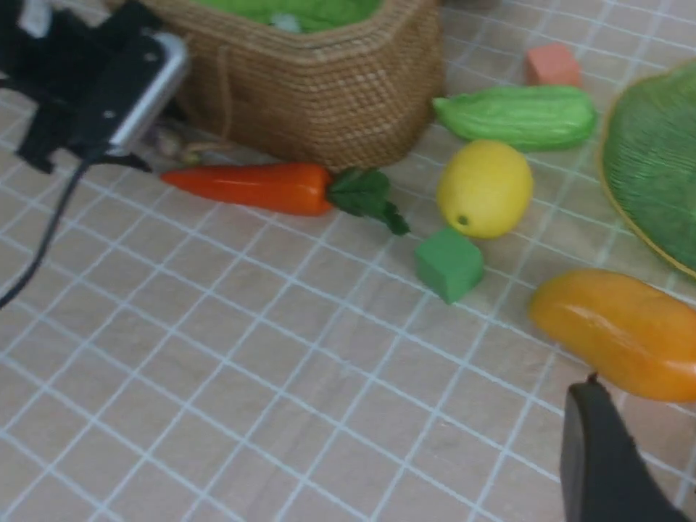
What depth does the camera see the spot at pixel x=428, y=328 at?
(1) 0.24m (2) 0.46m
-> 2
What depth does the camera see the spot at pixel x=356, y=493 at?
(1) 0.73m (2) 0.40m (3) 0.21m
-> 2
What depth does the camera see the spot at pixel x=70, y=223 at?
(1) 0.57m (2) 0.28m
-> 1
